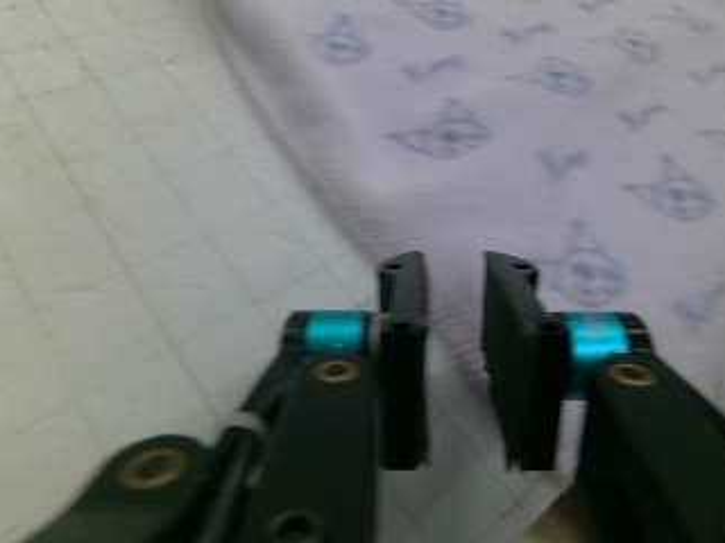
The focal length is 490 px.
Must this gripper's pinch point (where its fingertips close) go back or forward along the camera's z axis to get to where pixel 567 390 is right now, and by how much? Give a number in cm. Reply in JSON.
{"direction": "back", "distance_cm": 3.7}

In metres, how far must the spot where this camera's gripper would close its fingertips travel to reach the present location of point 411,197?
0.035

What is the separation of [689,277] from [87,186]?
0.169 metres

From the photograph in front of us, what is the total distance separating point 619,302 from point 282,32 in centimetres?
14.1

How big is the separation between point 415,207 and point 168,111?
0.271ft

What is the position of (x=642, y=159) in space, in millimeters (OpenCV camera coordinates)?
(101, -41, 169)

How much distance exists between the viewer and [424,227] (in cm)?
12.7

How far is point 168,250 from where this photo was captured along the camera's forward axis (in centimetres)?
12.7

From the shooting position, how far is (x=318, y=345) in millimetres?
78

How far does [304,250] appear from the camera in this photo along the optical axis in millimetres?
131

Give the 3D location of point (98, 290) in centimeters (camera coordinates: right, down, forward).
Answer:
(-6.0, 0.4, 11.8)

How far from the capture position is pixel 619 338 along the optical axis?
0.242ft

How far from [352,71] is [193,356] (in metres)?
0.111

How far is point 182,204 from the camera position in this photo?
13.5 cm

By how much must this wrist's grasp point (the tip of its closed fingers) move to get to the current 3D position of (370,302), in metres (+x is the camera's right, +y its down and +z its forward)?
(-0.018, 0.000, 0.010)

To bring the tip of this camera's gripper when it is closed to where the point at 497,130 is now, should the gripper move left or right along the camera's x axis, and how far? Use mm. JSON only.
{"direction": "right", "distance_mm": 26}

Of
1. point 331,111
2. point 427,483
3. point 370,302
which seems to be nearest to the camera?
point 427,483

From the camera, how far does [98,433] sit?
0.101 meters

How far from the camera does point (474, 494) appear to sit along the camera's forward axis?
100 mm

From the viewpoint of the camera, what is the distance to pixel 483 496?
100 mm

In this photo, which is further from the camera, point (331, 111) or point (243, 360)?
point (331, 111)

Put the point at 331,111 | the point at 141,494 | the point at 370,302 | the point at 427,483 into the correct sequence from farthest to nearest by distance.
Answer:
the point at 331,111
the point at 370,302
the point at 427,483
the point at 141,494

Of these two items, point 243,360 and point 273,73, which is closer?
point 243,360

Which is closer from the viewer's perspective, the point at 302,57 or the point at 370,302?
the point at 370,302

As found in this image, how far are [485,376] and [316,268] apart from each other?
0.172ft

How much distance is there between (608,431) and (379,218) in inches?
3.04

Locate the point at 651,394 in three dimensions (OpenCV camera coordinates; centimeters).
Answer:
(3.8, 1.6, 6.2)
